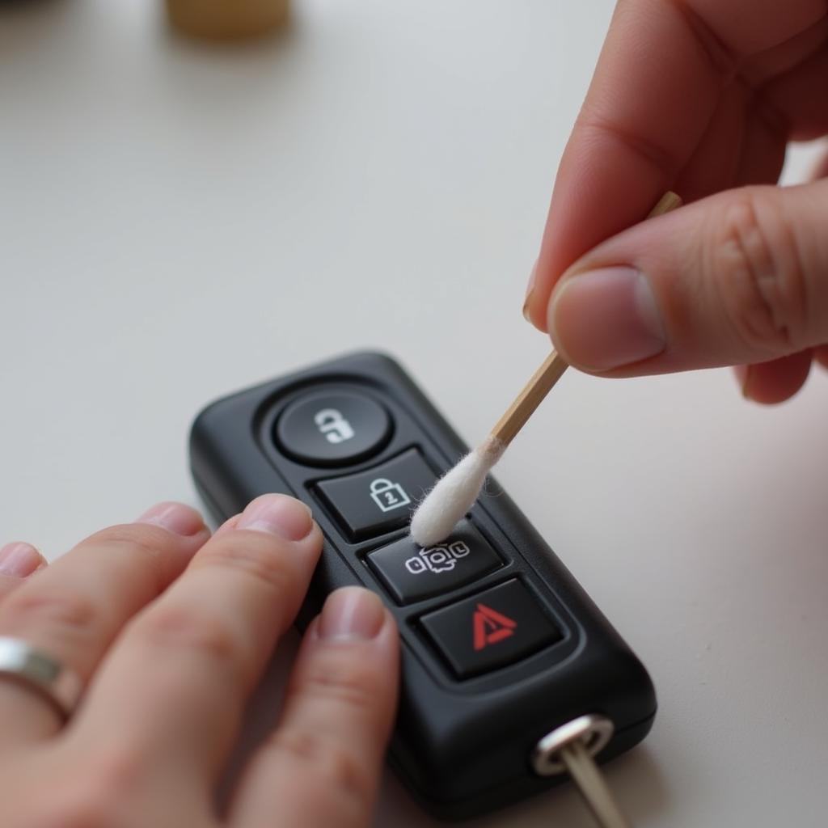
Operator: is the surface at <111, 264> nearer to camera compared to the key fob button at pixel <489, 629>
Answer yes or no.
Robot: no
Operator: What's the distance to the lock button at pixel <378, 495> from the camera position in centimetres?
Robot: 21.6 cm
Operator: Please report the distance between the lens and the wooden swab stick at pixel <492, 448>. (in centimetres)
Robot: 21.0 cm
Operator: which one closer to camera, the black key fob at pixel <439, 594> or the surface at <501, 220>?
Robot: the black key fob at pixel <439, 594>
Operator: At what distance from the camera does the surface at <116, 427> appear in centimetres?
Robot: 23.9 cm
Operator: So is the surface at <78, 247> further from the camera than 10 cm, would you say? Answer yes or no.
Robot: yes
